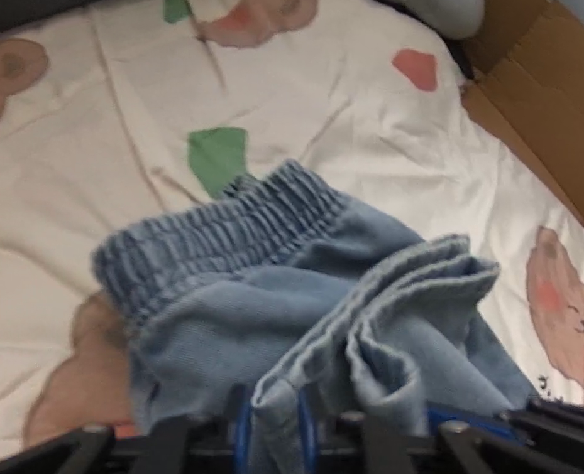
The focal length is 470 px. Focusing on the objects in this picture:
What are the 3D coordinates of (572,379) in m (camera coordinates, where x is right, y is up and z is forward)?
(0.298, -0.142, 0.407)

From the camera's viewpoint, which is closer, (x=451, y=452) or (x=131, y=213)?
(x=451, y=452)

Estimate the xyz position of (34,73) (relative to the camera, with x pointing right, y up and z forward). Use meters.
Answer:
(-0.211, 0.143, 0.328)

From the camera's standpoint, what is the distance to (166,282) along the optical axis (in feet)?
0.655

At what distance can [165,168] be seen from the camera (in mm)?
316

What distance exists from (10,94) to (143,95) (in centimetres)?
11.0

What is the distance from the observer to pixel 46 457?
74 mm

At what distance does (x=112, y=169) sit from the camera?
0.306 m

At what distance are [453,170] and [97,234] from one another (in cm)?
37.2

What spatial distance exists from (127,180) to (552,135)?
26.29 inches

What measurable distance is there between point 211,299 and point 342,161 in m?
0.251

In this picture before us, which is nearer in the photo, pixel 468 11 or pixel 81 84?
pixel 81 84

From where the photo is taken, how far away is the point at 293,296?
0.747 ft

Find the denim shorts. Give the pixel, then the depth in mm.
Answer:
(252, 277), 228 mm

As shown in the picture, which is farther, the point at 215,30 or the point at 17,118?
the point at 215,30

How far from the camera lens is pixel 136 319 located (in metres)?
0.201

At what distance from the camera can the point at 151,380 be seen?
0.209 meters

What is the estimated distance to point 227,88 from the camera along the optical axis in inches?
15.21
